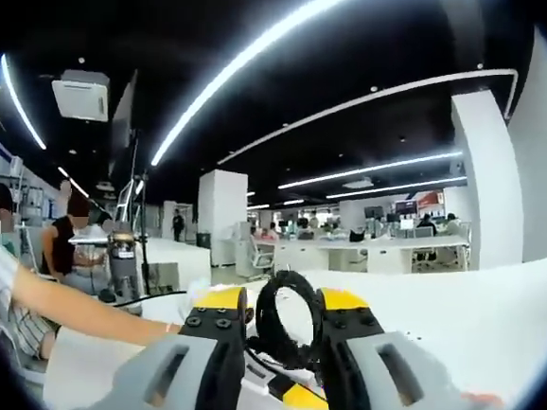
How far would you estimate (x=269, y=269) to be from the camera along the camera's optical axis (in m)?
3.13

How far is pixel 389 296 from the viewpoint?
1.712 feet

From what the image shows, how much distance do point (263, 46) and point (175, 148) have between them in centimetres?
310.8

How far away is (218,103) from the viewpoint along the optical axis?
8.591 ft

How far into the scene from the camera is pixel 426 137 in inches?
108.71

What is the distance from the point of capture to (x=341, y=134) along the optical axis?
3.31 metres

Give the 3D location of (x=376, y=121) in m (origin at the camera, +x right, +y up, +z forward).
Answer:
(1.672, 1.369, 2.761)

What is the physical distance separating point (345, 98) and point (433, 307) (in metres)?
2.75

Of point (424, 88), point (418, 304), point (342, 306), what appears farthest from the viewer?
point (424, 88)

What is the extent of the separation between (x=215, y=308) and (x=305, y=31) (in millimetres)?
2240

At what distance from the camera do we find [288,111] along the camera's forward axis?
110.16 inches

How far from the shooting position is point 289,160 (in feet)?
14.58

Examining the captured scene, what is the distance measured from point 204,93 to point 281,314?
8.142 ft

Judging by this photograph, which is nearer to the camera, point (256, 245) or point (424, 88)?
point (424, 88)

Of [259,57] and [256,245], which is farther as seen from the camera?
[256,245]

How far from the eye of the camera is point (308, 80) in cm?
215.1

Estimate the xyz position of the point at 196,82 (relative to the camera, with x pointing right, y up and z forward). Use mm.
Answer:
(-1013, 1570, 2096)

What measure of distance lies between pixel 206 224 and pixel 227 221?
506mm

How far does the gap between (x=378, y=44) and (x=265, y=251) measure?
3.33 metres

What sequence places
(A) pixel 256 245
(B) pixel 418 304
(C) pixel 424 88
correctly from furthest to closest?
(A) pixel 256 245, (C) pixel 424 88, (B) pixel 418 304

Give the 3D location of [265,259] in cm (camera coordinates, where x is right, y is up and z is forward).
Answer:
(-13.3, -88.5, 314.1)

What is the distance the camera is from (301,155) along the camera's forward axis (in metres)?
4.25

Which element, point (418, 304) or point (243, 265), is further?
point (243, 265)
